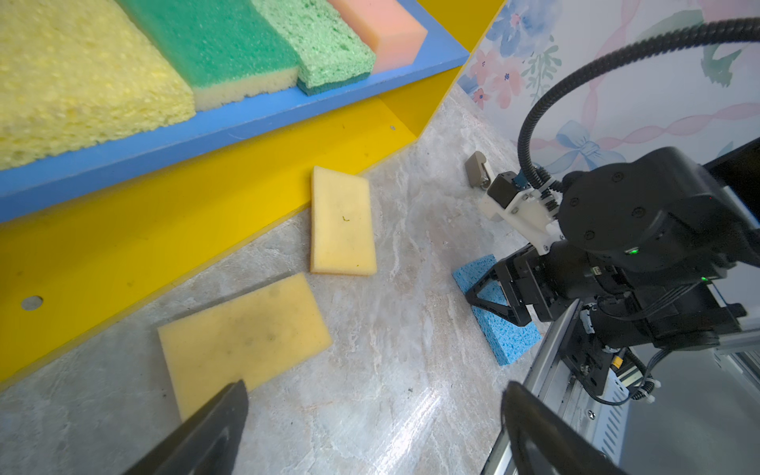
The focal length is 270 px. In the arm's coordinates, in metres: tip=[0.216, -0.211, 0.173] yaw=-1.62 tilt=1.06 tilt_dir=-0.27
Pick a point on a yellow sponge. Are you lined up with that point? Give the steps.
Yellow sponge: pixel (246, 339)
Spot straight below the gripper: (301, 412)
Offset right in the image ≈ -0.052 m
Offset up in the image ≈ 0.047 m
Image right, in the arm's axes = (cos(yaw), sin(yaw)) = (cos(-1.62), sin(-1.62)) = (-0.049, -0.999)
Image up, in the arm's axes = (-sin(yaw), cos(yaw)) = (0.999, -0.049)
Move = offset right × image right + offset up × image up = -0.052 × (-0.049, -0.999) + 0.047 × (0.999, -0.049) = (0.050, 0.050) m
Goal = tip + move = (0.216, -0.211) + (0.050, 0.050) = (0.266, -0.161) m
Length of the move = √(0.050² + 0.050²) = 0.071 m
Lined up (within 0.02 m)? 0.071 ≥ 0.02, so no
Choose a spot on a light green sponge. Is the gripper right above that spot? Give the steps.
Light green sponge: pixel (333, 53)
Spot straight below the gripper: (301, 412)
Offset right in the image ≈ -0.029 m (measured in the arm's xy plane; from this camera angle, the point appears right of the landing spot)
Offset up in the image ≈ 0.196 m
Image right, in the arm's axes = (cos(yaw), sin(yaw)) = (cos(-1.62), sin(-1.62)) = (-0.049, -0.999)
Image up, in the arm's axes = (-sin(yaw), cos(yaw)) = (0.999, -0.049)
Move = offset right × image right + offset up × image up = -0.029 × (-0.049, -0.999) + 0.196 × (0.999, -0.049) = (0.197, 0.019) m
Goal = tip + move = (0.216, -0.211) + (0.197, 0.019) = (0.413, -0.192) m
Length of the move = √(0.197² + 0.019²) = 0.198 m
Lined up (within 0.02 m)? 0.198 ≥ 0.02, so no
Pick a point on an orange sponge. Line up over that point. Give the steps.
Orange sponge: pixel (381, 20)
Spot straight below the gripper: (301, 412)
Offset right in the image ≈ 0.005 m
Offset up in the image ≈ 0.250 m
Image right, in the arm's axes = (cos(yaw), sin(yaw)) = (cos(-1.62), sin(-1.62)) = (-0.049, -0.999)
Image up, in the arm's axes = (-sin(yaw), cos(yaw)) = (0.999, -0.049)
Move = offset right × image right + offset up × image up = 0.005 × (-0.049, -0.999) + 0.250 × (0.999, -0.049) = (0.250, -0.017) m
Goal = tip + move = (0.216, -0.211) + (0.250, -0.017) = (0.466, -0.228) m
Length of the move = √(0.250² + (-0.017)²) = 0.251 m
Lined up to begin with (within 0.02 m)? 0.251 ≥ 0.02, so no
